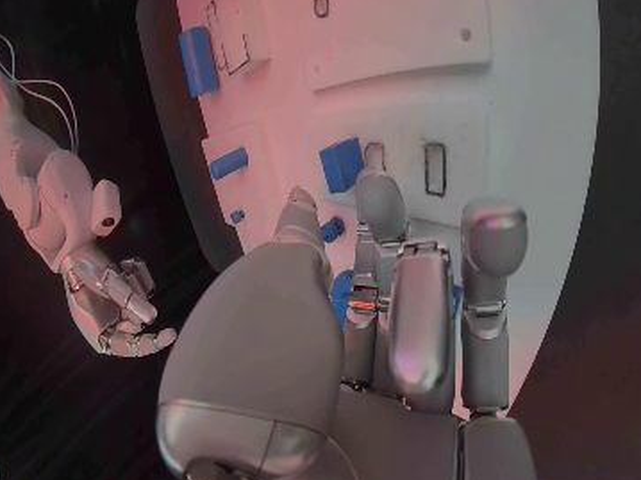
Should I tell a person facing the camera to turn to their right from the block at pixel (341, 163) to find the short blue cylinder at pixel (236, 159)?
Yes.
If pixel size alone were used to judge real size, would that method underestimate or overestimate the block at pixel (341, 163) relative to the short blue cylinder at pixel (236, 159)?
Overestimate.
First claim: the short blue cylinder at pixel (236, 159) is closer to the camera than the block at pixel (341, 163). Second claim: the block at pixel (341, 163) is closer to the camera than the short blue cylinder at pixel (236, 159). Which should be rejected, the first claim or the second claim?
The first claim.
If this photo were flipped left-to-right, would the short blue cylinder at pixel (236, 159) appear to the right or left of the block at pixel (341, 163)?
Right.
